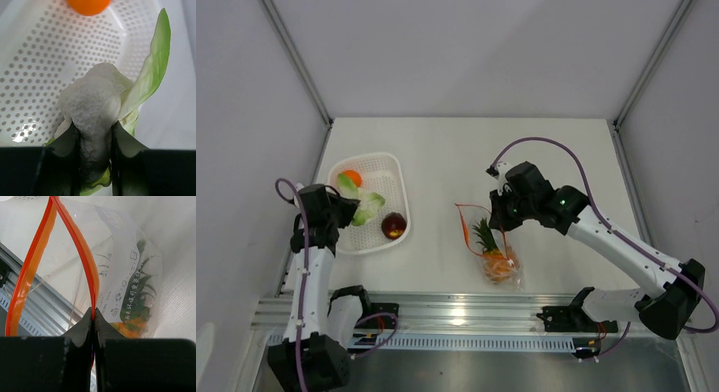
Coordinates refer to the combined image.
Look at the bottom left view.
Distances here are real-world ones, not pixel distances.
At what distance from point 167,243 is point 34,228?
28.8 centimetres

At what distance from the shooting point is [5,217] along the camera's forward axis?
0.367 m

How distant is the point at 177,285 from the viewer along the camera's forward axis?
0.274 metres

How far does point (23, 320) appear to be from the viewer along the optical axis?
416mm

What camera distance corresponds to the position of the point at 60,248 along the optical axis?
341 millimetres

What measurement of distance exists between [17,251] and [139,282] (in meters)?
0.303

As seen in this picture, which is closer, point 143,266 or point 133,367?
point 133,367

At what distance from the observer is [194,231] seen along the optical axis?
0.819ft

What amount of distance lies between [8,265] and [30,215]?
0.131m

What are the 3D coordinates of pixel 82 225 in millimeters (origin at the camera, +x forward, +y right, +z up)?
(309, -31, 138)

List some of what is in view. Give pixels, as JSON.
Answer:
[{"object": "red-orange zipper", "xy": [84, 257]}]

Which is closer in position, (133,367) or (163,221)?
(133,367)

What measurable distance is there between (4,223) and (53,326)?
0.281m

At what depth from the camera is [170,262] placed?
0.270m

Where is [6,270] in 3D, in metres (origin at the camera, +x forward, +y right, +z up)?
(0.379, -0.228, 0.058)

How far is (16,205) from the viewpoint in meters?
0.348

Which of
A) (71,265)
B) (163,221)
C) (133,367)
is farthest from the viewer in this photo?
(71,265)

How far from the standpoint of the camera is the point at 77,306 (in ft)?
1.169
